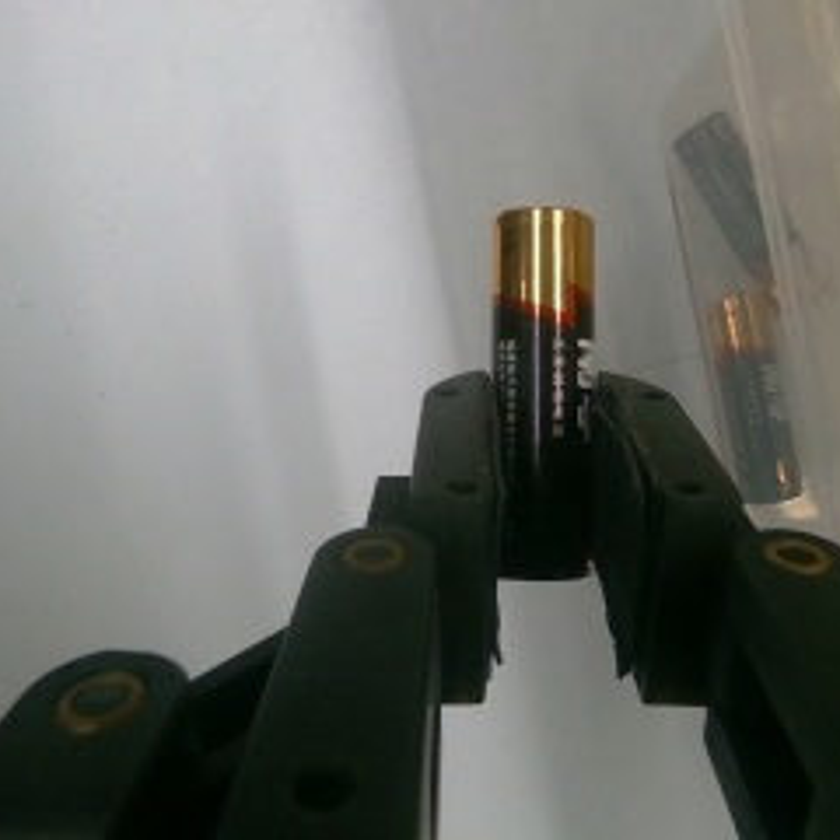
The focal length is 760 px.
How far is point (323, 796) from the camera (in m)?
0.047
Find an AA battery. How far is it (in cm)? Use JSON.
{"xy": [540, 236], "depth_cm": 8.7}
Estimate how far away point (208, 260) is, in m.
0.197
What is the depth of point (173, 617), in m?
0.198
